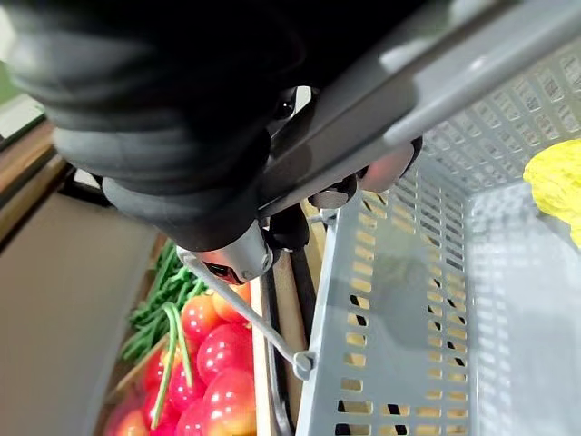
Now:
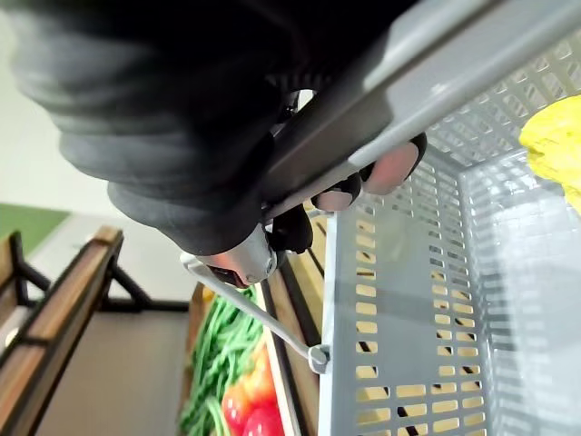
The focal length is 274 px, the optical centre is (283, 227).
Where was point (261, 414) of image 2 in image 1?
[227, 331]
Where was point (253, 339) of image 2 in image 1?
hidden
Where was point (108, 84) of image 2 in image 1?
on the gripper
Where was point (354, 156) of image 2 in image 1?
moved
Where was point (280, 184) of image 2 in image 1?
on the gripper
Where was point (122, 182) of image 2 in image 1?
on the gripper
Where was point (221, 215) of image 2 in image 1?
on the gripper
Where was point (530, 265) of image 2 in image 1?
out of view
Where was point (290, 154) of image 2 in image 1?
on the gripper
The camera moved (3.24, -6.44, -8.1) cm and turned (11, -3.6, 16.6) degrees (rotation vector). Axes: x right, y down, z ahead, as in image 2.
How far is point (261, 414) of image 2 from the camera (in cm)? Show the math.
In image 1: (227, 331)
Lens distortion: small
With the camera's turn undone = (227, 331) rotated by (-11, 3.6, -16.6) degrees = (283, 406)
Shift in x = 283 - 261 = 22 px
Pixels from centre = 283 - 283 = 0 px
Depth = (focal length * move right - pixels from centre * move ahead) / shift = (274 * 3.24 - 0 * (-8.1)) / 22 = (887.76 - 0) / 22 = 887.76 / 22 = 40.4 cm
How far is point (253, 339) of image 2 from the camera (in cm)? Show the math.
In image 1: hidden, so can't triangulate
Estimated depth: about 53.5 cm
